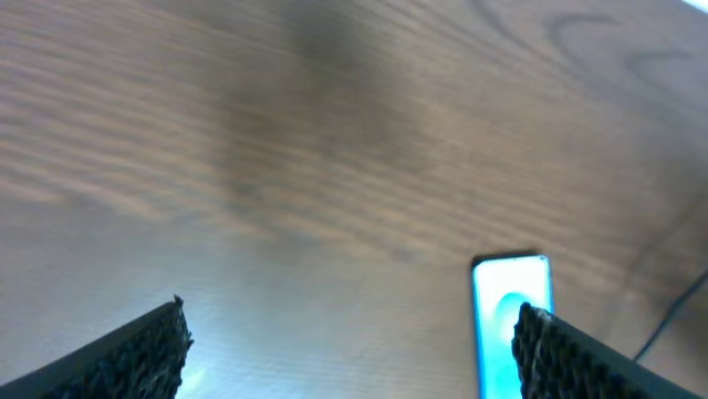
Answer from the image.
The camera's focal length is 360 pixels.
(1) Would lining up on the phone at (x=512, y=273) mean heading right?
Solution: yes
(2) Is the phone at (x=512, y=273) beyond where the jaws end up after a 3 inches advance along their pointing direction?
Solution: yes
